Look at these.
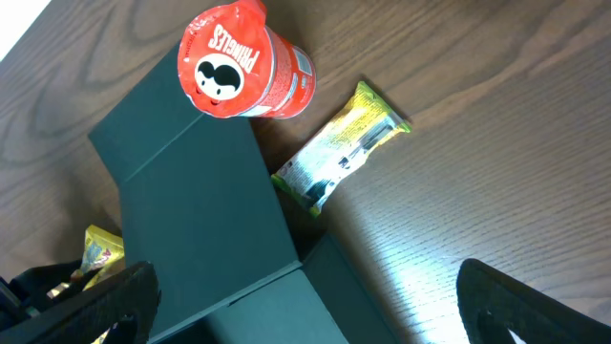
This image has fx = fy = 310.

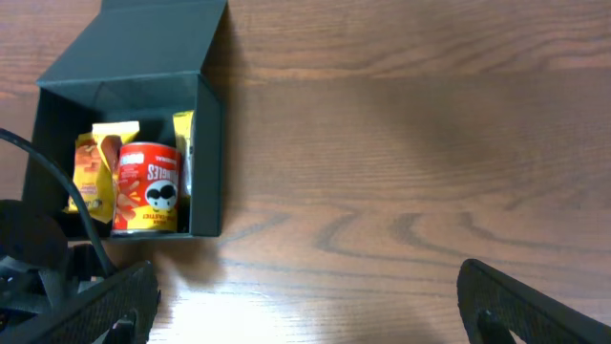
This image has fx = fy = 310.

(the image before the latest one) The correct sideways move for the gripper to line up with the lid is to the left.
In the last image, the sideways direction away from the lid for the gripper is right.
